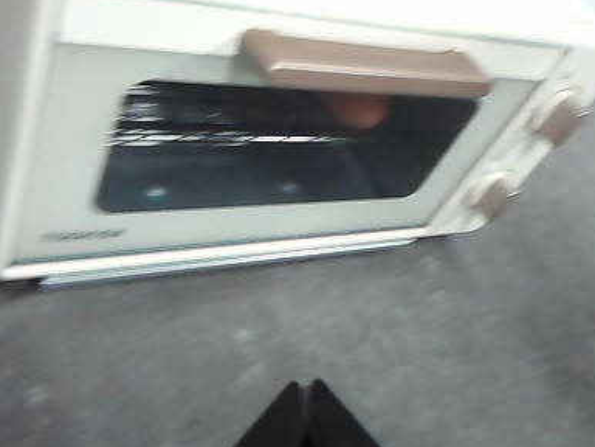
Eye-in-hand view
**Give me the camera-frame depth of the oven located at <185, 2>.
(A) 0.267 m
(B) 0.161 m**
(A) 0.267 m

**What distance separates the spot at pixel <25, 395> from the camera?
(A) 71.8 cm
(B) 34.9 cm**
(B) 34.9 cm

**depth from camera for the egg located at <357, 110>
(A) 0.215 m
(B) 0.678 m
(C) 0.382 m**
(C) 0.382 m

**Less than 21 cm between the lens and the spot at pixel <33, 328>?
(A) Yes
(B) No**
(B) No

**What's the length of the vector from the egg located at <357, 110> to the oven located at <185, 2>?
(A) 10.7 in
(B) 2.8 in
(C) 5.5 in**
(C) 5.5 in

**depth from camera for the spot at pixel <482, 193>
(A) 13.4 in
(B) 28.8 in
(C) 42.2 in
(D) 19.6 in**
(D) 19.6 in

